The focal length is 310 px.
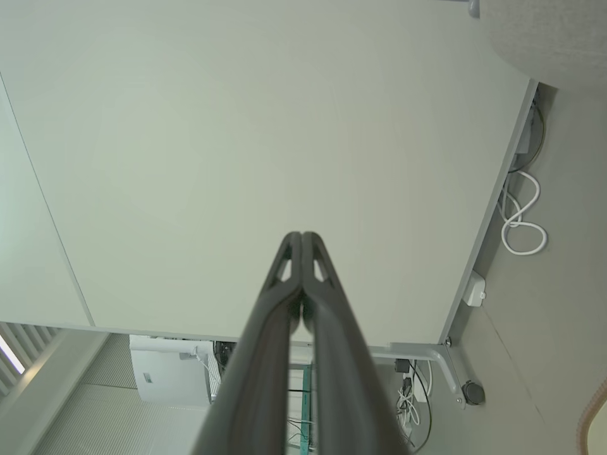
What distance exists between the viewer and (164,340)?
111.4 cm

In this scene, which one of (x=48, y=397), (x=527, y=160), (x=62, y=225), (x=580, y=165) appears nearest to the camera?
(x=580, y=165)

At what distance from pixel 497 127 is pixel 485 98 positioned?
0.251 feet

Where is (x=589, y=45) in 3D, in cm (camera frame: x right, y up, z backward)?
(19.5, 12.4, -19.6)

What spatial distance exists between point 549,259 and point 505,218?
0.179m

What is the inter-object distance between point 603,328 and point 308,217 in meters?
0.626

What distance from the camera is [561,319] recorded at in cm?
61.3

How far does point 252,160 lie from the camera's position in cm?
73.2

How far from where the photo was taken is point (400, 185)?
0.753 metres

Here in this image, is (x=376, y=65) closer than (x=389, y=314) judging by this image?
Yes

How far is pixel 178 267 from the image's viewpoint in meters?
0.904

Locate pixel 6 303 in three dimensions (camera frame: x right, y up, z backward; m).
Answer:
(-1.014, -0.258, -1.014)

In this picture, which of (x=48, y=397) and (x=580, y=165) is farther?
(x=48, y=397)

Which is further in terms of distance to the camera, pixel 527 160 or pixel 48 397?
pixel 48 397

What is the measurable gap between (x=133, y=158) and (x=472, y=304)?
3.360ft

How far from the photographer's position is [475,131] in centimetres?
68.1

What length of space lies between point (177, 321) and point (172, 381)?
410 millimetres

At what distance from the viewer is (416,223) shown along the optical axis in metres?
0.803

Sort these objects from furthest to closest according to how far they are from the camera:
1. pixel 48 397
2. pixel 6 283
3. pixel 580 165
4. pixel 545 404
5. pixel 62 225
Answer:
pixel 48 397, pixel 6 283, pixel 62 225, pixel 545 404, pixel 580 165

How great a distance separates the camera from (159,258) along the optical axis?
889 millimetres

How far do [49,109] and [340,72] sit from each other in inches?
25.81

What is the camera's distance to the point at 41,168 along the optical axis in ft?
2.462

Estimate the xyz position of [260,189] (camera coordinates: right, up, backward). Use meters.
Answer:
(-0.109, 0.096, -0.771)
